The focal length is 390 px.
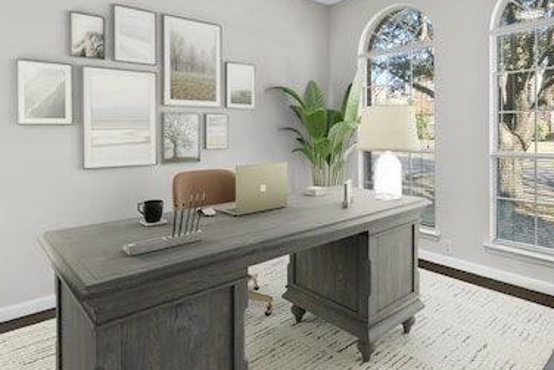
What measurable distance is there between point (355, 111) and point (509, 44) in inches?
62.4

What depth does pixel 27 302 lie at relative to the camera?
2966 millimetres

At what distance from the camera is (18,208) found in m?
2.82

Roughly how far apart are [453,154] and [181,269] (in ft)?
9.94

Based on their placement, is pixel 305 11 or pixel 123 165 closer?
pixel 123 165

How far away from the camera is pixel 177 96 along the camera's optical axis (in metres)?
3.42

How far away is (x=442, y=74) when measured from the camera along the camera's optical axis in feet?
11.8

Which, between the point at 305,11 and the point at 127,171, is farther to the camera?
the point at 305,11

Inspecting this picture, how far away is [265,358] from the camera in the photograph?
236 centimetres

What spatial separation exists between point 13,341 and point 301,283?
5.99ft

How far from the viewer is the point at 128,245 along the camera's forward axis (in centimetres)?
151

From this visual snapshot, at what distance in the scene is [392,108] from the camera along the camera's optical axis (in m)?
2.35

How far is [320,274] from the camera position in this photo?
2.54 metres

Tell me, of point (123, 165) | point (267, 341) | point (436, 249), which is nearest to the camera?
point (267, 341)

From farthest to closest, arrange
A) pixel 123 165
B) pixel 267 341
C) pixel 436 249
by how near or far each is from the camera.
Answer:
pixel 436 249 > pixel 123 165 > pixel 267 341

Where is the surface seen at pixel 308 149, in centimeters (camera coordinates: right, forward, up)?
(37, 432, 42)

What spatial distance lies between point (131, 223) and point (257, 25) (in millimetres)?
2799

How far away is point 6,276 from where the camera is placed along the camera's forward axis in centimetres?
285

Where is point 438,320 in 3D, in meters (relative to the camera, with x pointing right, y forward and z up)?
(1.11, 2.75, -0.91)

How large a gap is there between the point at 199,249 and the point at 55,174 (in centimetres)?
194

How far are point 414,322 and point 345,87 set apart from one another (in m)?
2.84

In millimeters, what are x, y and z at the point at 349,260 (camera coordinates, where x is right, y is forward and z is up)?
(434, 2326, -424)

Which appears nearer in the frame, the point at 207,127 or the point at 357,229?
the point at 357,229
